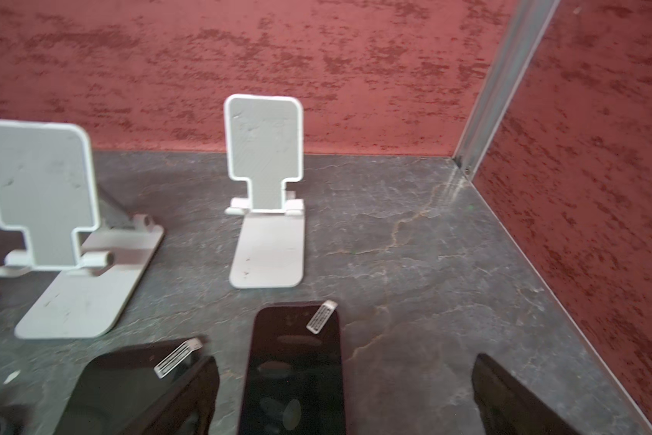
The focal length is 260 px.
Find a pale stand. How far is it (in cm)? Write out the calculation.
Location: (47, 200)
Opposite edges: (70, 124), (72, 337)
Apparent size = sqrt((72 - 70)^2 + (337 - 124)^2) = 213 px
Real size ≈ 14.7 cm
Distance from the camera = focal length * real size / apparent size = 260 * 14.7 / 213 = 17.9 cm
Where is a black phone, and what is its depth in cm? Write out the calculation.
Location: (293, 405)
Opposite edges: (245, 381), (342, 381)
Apparent size = 342 - 245 = 97 px
Real size ≈ 6.8 cm
Distance from the camera = focal length * real size / apparent size = 260 * 6.8 / 97 = 18.2 cm
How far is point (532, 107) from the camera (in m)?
0.352
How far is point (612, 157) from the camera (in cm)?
26.3
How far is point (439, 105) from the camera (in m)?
0.414
